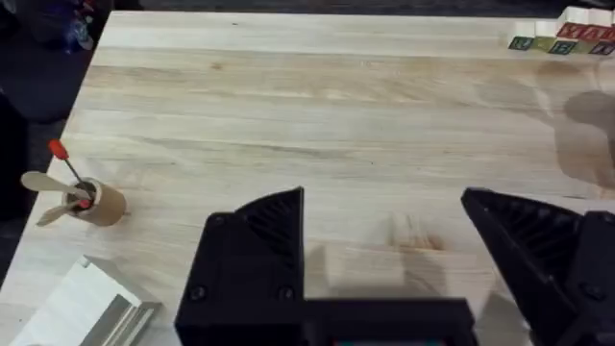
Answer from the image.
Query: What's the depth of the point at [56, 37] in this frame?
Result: roughly 1.271 m
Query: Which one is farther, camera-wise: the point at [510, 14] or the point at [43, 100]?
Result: the point at [510, 14]
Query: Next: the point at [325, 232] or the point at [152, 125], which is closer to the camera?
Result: the point at [325, 232]
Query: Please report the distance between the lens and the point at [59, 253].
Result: roughly 0.530 m
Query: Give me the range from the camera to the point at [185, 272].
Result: roughly 0.496 m
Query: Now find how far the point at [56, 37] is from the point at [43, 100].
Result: roughly 0.256 m
